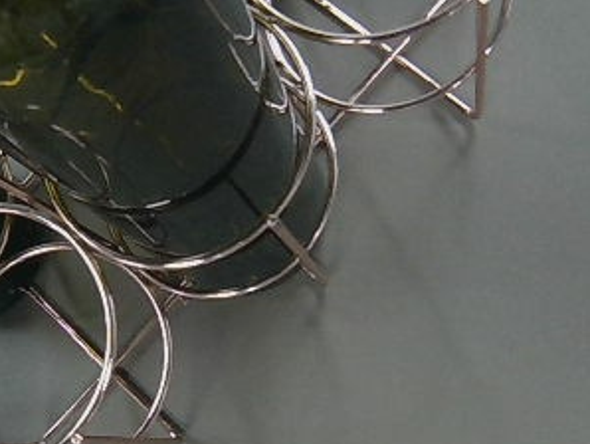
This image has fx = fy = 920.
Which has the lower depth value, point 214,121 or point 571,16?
point 214,121
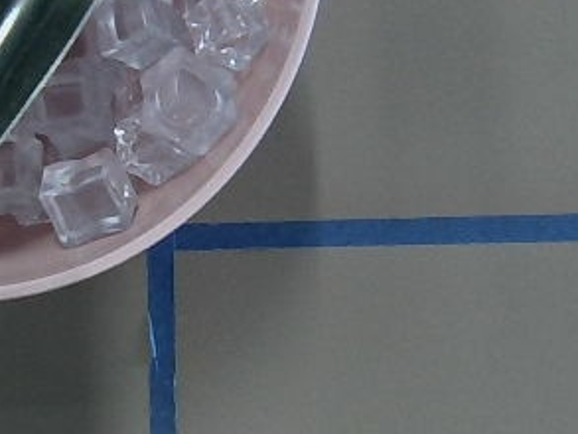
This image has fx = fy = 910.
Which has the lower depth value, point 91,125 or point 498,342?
point 91,125
